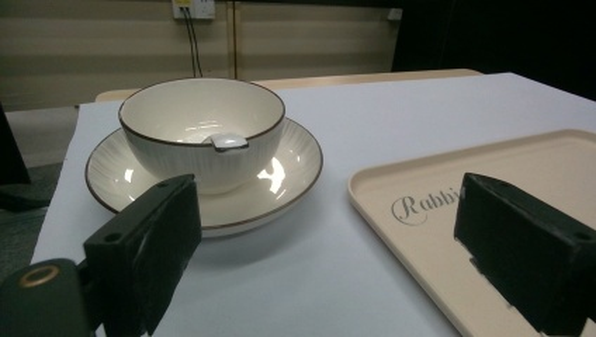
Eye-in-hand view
What is the distance between the camera and pixel [361, 243] in cm? Answer in a sentence.
=> It's roughly 22.1 centimetres from the lens.
What is the distance between the camera and pixel [423, 183] in cm? Answer in a sentence.
=> It's roughly 28.6 centimetres from the lens.
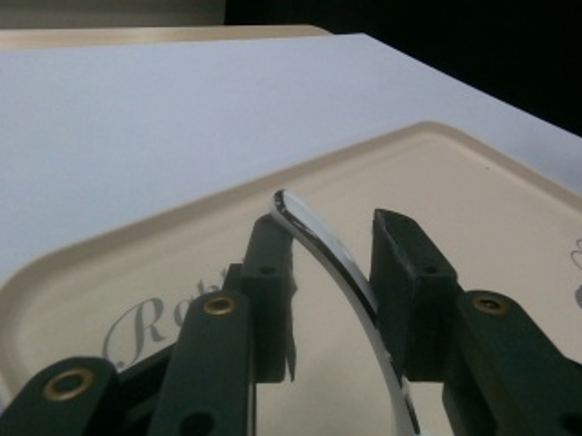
What is the distance between the camera and pixel [77, 280] in cm? Answer in a sentence.
=> It's roughly 16.6 centimetres from the lens.
What is the distance between the camera and pixel [128, 106] in cm? Answer in a sentence.
=> It's roughly 28.7 centimetres from the lens.
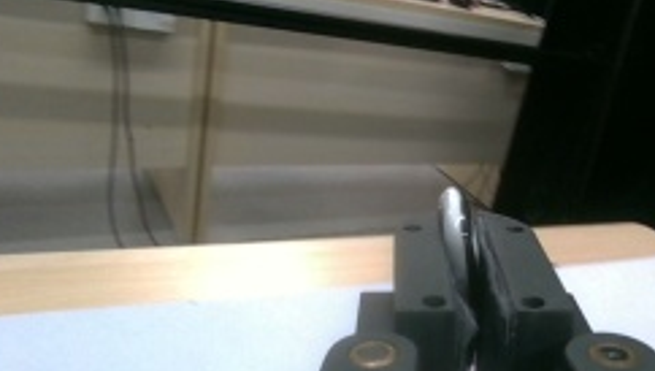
What is the distance between the camera and pixel [193, 285] in cm? Answer in a sentence.
=> It's roughly 44.8 centimetres from the lens.
What is the distance between the camera and pixel [596, 144] in cm? Answer in a sentence.
=> It's roughly 144.2 centimetres from the lens.
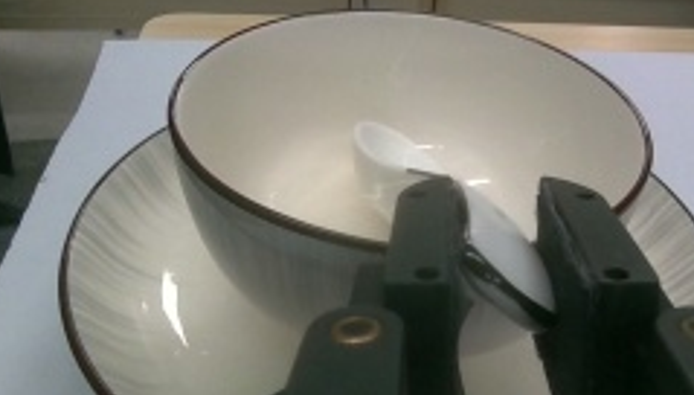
What is the distance between the camera and pixel [184, 274] in cm? Answer in a sentence.
=> It's roughly 19.2 centimetres from the lens.
What is the distance between the camera and pixel [515, 169] in cm? Answer in a sentence.
=> It's roughly 18.7 centimetres from the lens.
